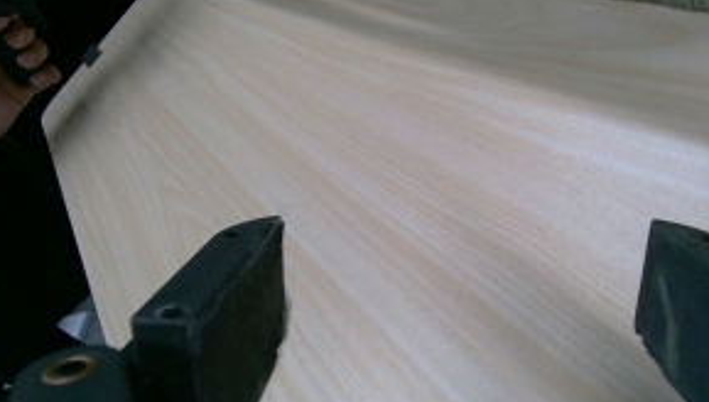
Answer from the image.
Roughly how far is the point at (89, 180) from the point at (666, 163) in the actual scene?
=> Estimated: 40.1 cm.
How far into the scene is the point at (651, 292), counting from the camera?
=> It's 9.0 cm away.
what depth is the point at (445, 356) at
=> Close to 15.7 cm.
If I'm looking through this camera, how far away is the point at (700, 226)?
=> 12.8 cm.
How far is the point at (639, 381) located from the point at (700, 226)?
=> approx 4.3 cm
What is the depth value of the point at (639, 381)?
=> I'd say 12.1 cm.
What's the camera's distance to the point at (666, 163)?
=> 14.2 cm.
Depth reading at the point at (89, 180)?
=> The depth is 42.2 cm.
